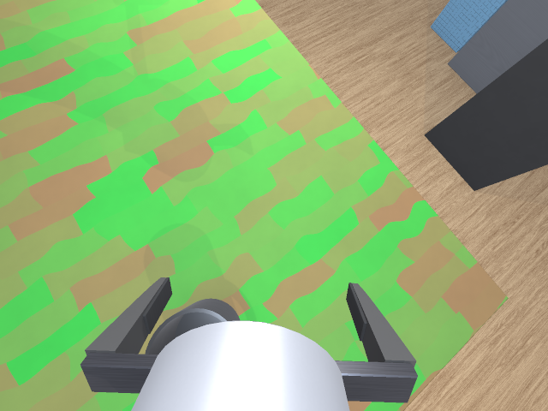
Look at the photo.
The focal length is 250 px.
Input: camera to the surface at x=452, y=278 distance pls
Use centimetres. Tell me briefly.
Output: Depth: 31.6 cm.
Input: What's the distance from my viewpoint to the surface at x=294, y=155 (centimetres)? Tell me briefly.
Output: Roughly 33.9 cm.
Input: Quick one: depth of the surface at x=98, y=0 (centimetres)? Tell me briefly.
Output: It's roughly 37.4 cm from the lens.
Input: Measure the straight-line distance from the surface at x=302, y=256 to the surface at x=98, y=0. Use centimetres. Tell me briefly.
Output: ~48.7 cm
Input: What's the depth of the surface at x=302, y=256 in this frame (centimetres)? Tell me briefly.
Output: I'd estimate 30.4 cm.
Input: Tell me how far into the scene the surface at x=366, y=160 sits, measured from the camera. Use centimetres. Tell me briefly.
Output: The depth is 34.8 cm.
